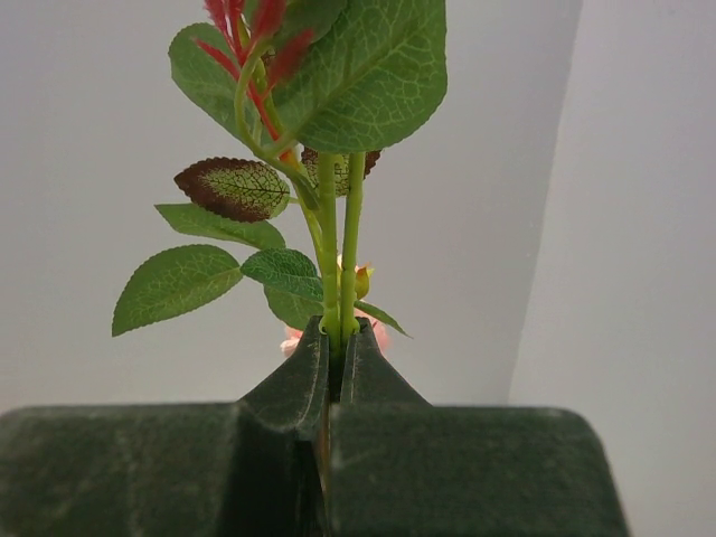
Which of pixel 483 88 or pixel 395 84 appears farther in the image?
pixel 483 88

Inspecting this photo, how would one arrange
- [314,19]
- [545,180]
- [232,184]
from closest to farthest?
[314,19] → [232,184] → [545,180]

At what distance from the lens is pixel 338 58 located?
9.2 cm

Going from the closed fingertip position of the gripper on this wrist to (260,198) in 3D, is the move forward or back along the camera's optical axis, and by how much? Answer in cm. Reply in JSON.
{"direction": "back", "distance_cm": 3.0}

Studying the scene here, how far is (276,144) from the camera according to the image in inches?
4.01

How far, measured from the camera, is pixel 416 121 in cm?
9.7

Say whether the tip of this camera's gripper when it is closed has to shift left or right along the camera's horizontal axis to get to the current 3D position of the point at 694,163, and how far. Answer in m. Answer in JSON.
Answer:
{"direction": "right", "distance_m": 0.311}

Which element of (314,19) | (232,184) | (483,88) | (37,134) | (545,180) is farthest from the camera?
(545,180)

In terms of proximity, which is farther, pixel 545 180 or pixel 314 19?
pixel 545 180

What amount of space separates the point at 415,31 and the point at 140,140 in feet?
1.41

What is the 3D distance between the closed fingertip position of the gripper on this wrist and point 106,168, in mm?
406

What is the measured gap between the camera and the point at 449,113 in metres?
0.51

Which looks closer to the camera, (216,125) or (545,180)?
(216,125)

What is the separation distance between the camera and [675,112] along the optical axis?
41.0 cm

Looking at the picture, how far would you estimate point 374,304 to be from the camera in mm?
589

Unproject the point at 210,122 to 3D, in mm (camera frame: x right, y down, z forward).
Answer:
(-155, -153, 450)

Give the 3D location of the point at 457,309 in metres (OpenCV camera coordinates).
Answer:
(0.137, 0.055, 0.628)

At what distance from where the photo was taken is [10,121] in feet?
1.33

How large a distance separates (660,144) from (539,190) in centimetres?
16.8

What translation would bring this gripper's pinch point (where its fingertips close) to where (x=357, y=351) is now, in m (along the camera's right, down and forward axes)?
(0.005, 0.001, -0.039)

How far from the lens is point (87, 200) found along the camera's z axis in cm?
44.9

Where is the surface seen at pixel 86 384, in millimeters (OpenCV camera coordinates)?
(-333, 137, 527)

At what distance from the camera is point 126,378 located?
0.54 metres

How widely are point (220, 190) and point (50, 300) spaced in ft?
1.56

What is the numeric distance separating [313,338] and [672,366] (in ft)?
1.50

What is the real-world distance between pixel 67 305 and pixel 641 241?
0.63 m

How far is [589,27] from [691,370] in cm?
38.6
